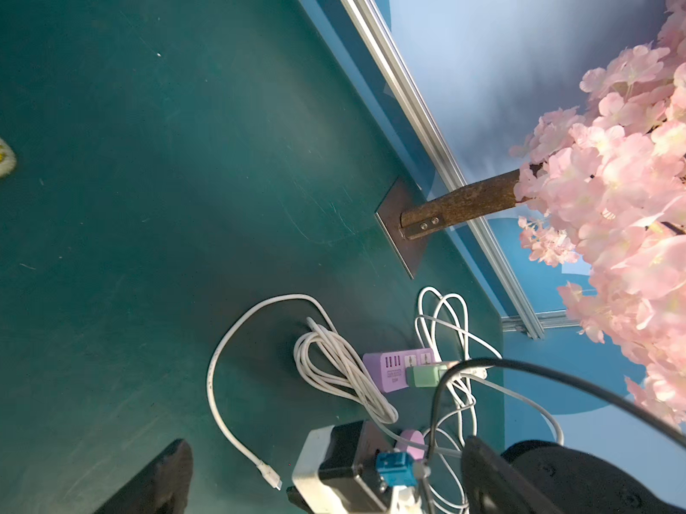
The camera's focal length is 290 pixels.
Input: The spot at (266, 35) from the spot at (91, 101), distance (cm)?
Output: 23.6 centimeters
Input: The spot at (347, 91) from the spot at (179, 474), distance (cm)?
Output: 52.1 centimeters
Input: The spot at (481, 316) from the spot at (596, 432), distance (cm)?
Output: 33.8 centimeters
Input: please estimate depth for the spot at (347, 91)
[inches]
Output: 19.4 inches
